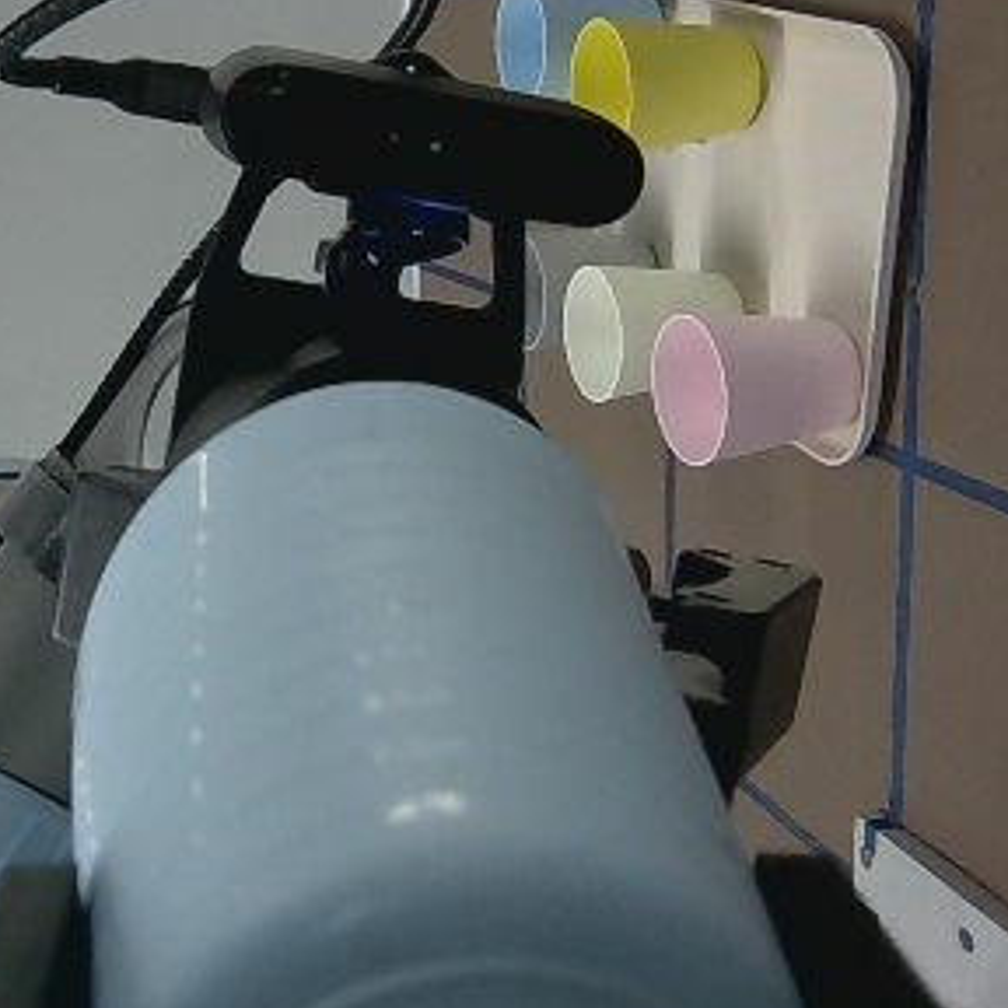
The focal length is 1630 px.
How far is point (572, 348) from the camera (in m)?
0.961
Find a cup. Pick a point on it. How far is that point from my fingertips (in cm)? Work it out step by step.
Where the fingertips would meet: at (417, 939), depth: about 16.0 cm
Cup: at (747, 386), depth: about 78.9 cm
Forward = object depth - fingertip depth = 78.9 - 16.0 = 62.9 cm
Right of the fingertips: about 20.6 cm
Down from the fingertips: about -4.2 cm
Straight-line distance = sqrt(forward^2 + right^2 + down^2) = sqrt(62.9^2 + 20.6^2 + (-4.2)^2) = 66.3 cm
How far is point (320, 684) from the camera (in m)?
0.145
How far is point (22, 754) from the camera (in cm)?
41.2
